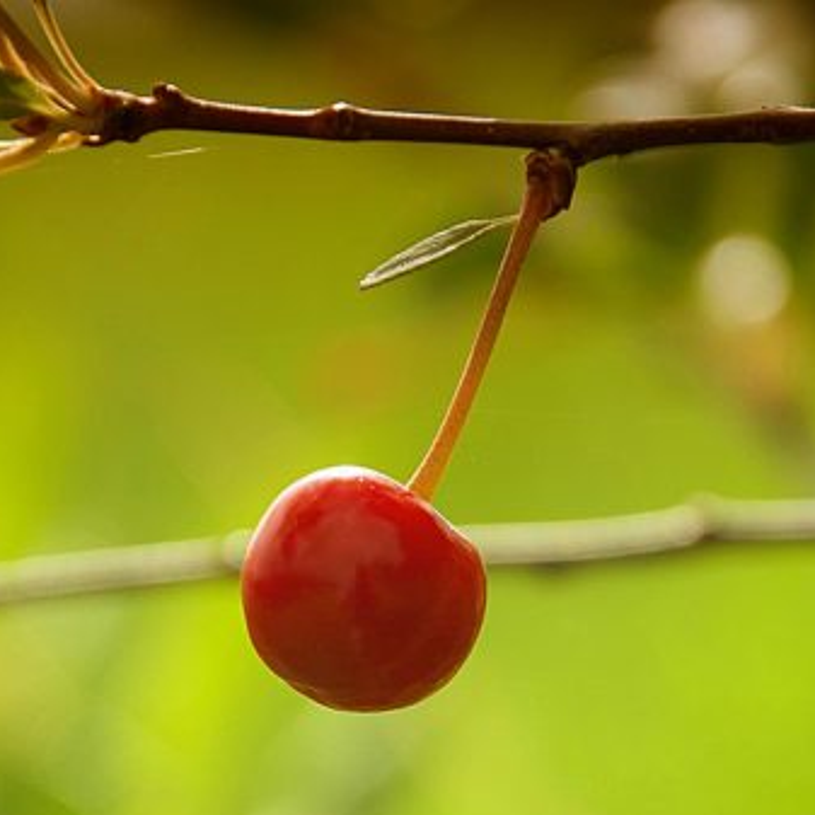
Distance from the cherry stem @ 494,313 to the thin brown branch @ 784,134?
1.0 inches
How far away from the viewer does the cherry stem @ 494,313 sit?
7.3 inches
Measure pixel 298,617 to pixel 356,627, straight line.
0.2 inches
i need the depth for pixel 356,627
7.9 inches
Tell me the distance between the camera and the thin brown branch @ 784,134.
7.0 inches
